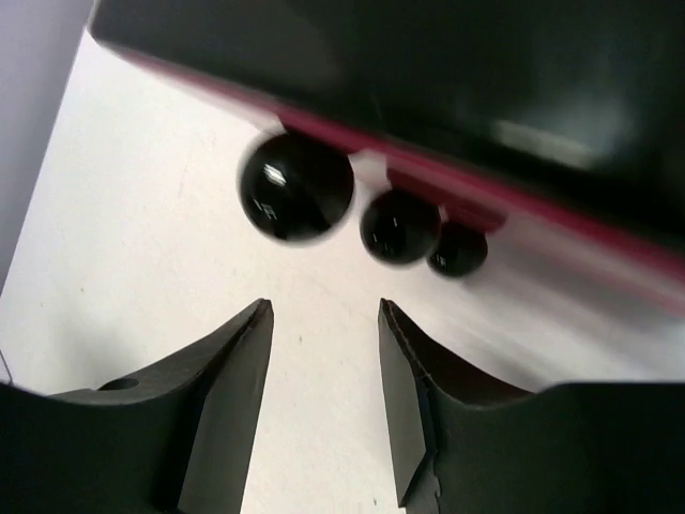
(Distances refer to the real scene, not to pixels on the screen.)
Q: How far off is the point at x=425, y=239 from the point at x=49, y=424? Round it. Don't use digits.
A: Thirteen centimetres
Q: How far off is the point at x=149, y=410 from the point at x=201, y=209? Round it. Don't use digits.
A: Thirty-six centimetres
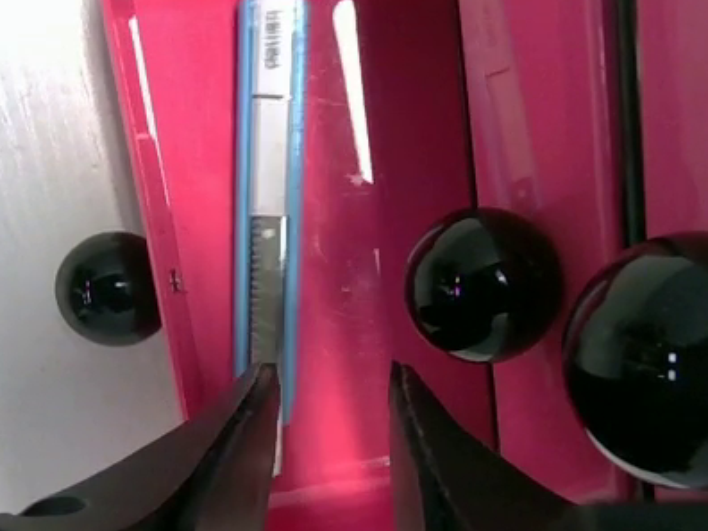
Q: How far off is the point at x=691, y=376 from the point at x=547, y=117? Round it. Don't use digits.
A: Six centimetres
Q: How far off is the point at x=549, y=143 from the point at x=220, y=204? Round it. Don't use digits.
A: Eleven centimetres
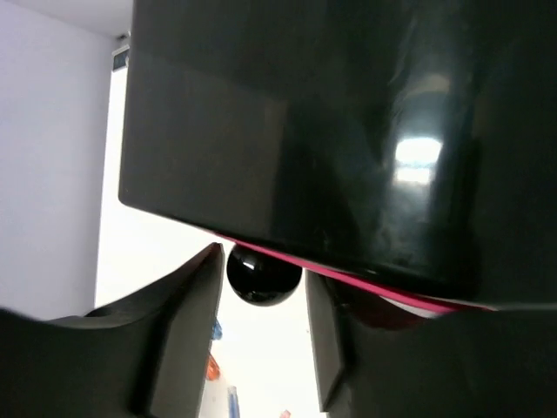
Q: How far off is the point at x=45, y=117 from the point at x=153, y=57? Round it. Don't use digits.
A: Sixty-seven centimetres
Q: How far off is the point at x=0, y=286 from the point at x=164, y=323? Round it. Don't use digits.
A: Seventy-nine centimetres
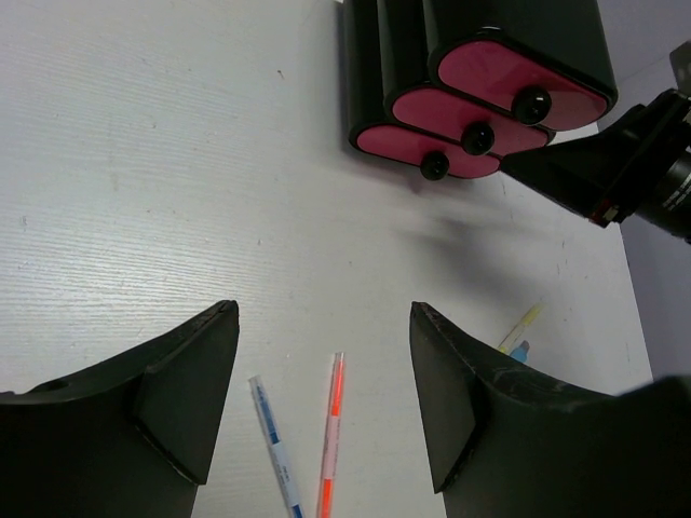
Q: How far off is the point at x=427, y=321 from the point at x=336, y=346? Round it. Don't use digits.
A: Twenty-six centimetres
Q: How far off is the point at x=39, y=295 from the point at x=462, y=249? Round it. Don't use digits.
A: Forty centimetres
